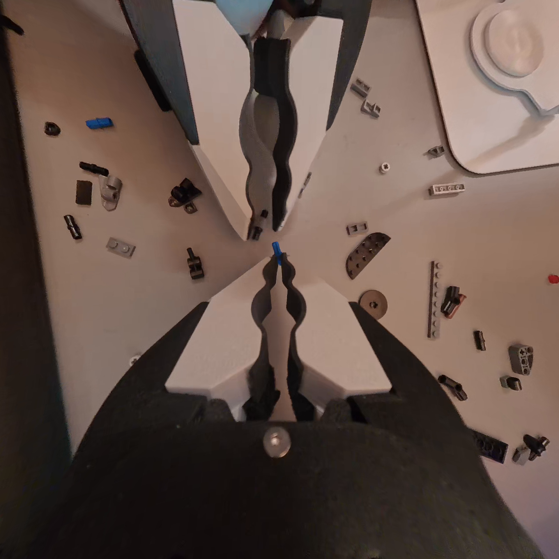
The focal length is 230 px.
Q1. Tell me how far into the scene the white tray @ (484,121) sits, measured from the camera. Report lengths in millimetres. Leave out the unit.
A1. 214

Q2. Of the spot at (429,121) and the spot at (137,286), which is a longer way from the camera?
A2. spot at (429,121)

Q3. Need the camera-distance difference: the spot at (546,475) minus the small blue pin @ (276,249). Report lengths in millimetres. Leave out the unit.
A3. 52

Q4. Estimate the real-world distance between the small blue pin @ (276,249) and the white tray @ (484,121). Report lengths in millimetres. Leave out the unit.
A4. 236

